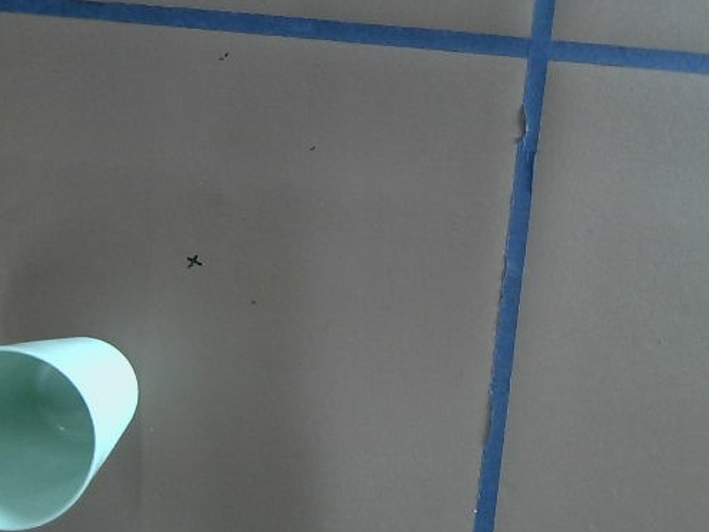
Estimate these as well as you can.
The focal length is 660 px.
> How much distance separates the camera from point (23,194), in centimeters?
33.9 centimeters.
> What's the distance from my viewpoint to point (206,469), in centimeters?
34.7 centimeters.
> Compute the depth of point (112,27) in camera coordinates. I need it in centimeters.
33.3 centimeters.
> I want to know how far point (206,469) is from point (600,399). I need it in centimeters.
20.8 centimeters.
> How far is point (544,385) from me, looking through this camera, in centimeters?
34.3 centimeters.
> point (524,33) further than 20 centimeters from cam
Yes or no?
Yes.
